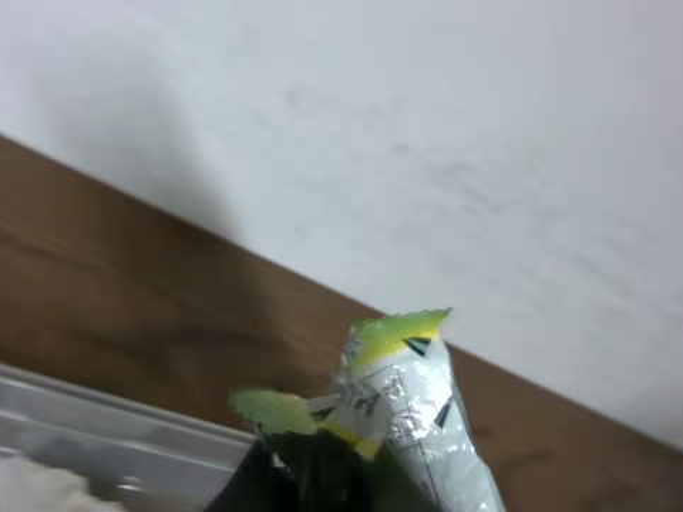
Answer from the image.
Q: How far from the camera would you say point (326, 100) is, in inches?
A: 10.0 inches or so.
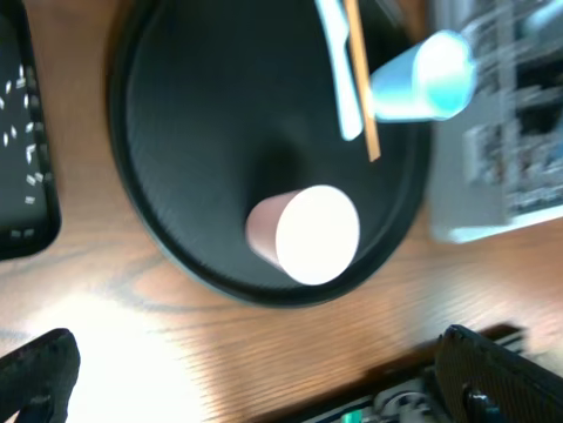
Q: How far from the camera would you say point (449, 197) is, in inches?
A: 18.3 inches or so.
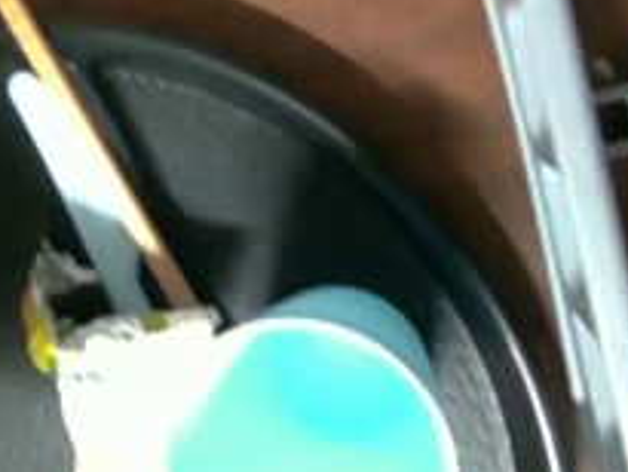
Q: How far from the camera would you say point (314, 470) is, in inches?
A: 12.3 inches or so.
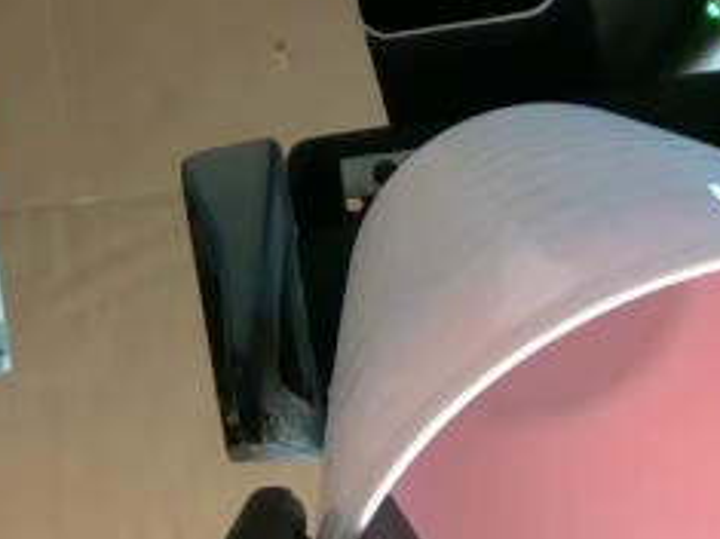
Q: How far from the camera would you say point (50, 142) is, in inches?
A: 33.9 inches or so.
